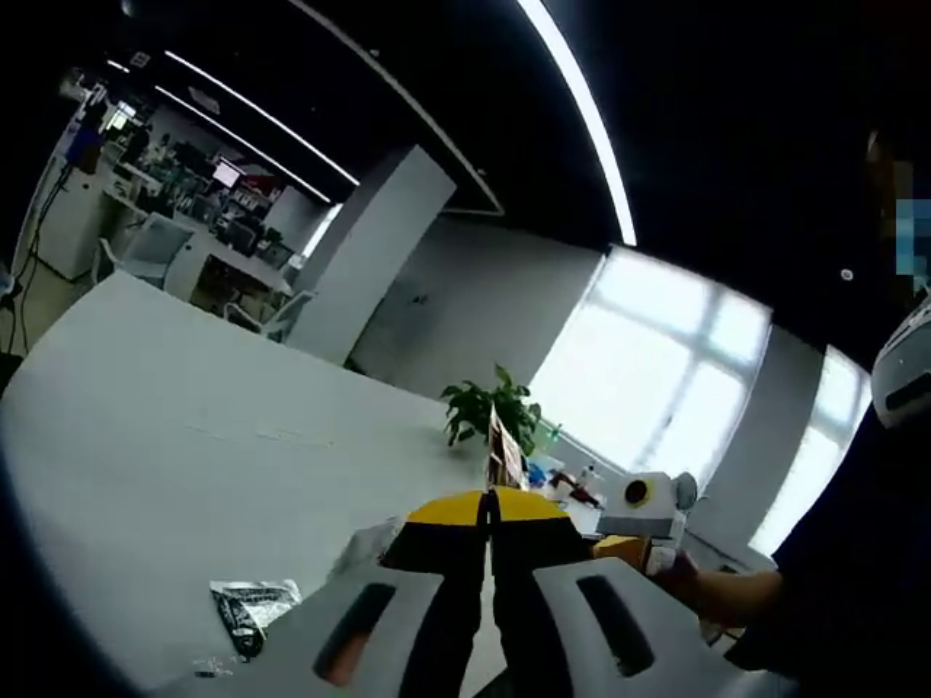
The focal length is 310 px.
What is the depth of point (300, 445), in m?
0.56
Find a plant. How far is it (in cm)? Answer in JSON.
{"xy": [470, 403], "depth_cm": 111.8}
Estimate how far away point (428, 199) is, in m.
3.02
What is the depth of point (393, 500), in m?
0.59
